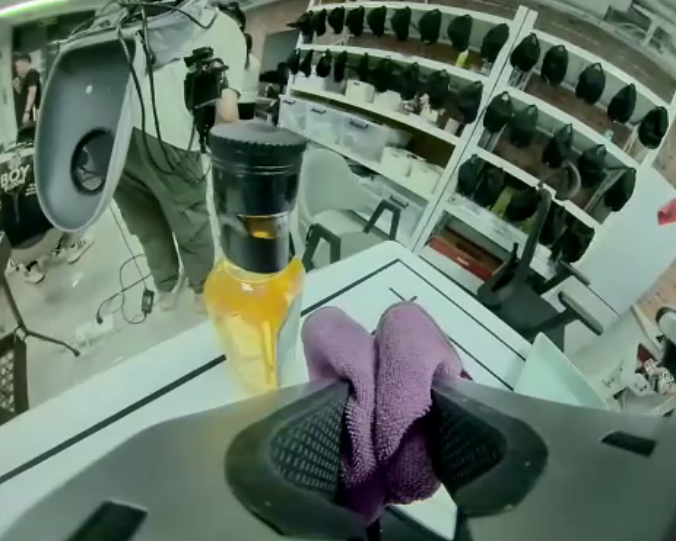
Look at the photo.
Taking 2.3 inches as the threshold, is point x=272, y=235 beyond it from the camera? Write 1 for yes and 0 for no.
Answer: 1
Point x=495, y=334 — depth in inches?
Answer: It's about 12.0 inches away.
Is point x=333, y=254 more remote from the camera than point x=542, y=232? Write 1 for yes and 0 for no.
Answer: 0
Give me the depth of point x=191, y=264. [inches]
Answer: That's 36.4 inches.
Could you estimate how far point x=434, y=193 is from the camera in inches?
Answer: Around 56.1 inches.
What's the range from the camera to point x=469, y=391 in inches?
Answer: 2.7 inches.
